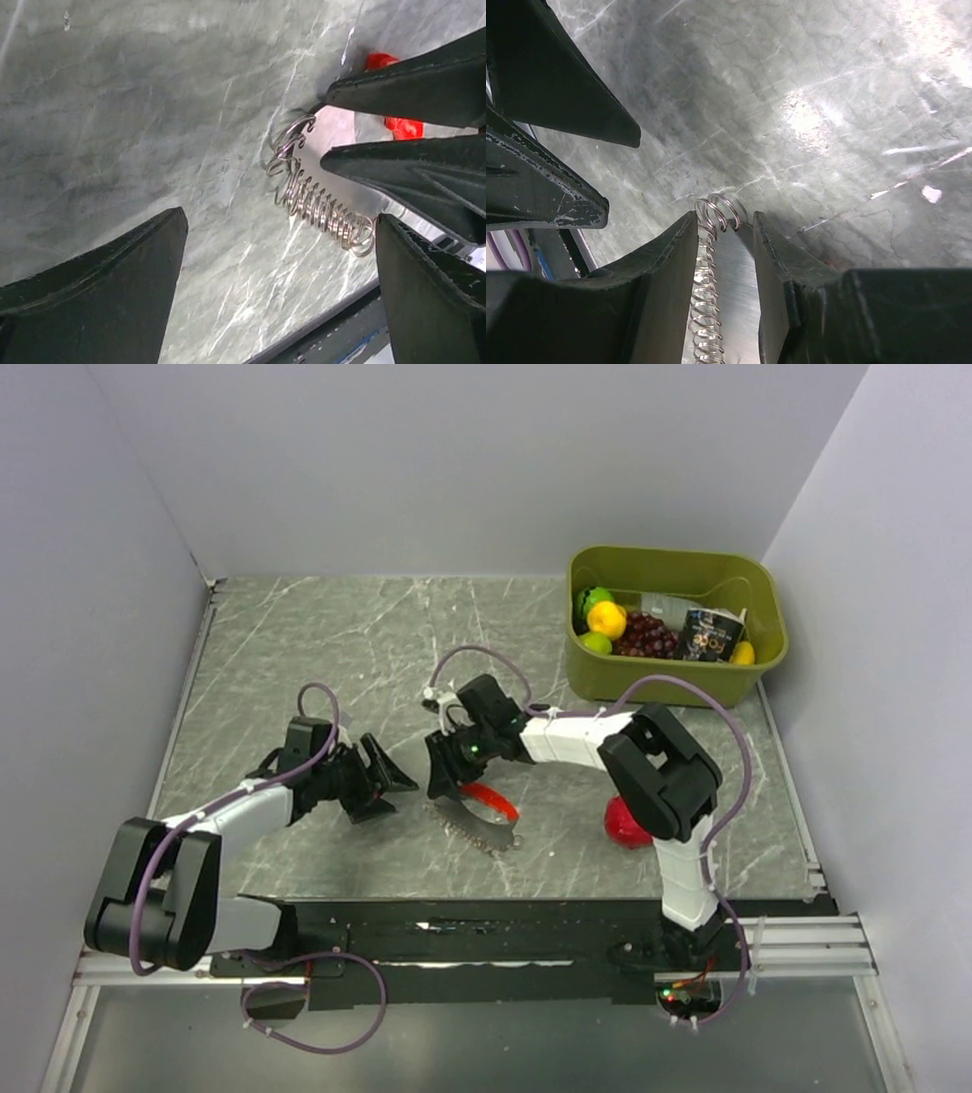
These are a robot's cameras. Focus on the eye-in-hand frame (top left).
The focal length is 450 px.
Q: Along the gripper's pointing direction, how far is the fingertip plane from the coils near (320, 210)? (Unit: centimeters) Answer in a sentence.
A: The approach-axis offset between the TCP and the coils near (320, 210) is 6.2 centimeters.
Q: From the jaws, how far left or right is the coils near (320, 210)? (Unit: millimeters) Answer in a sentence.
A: The side offset from the fingertips to the coils near (320, 210) works out to 19 millimeters right.
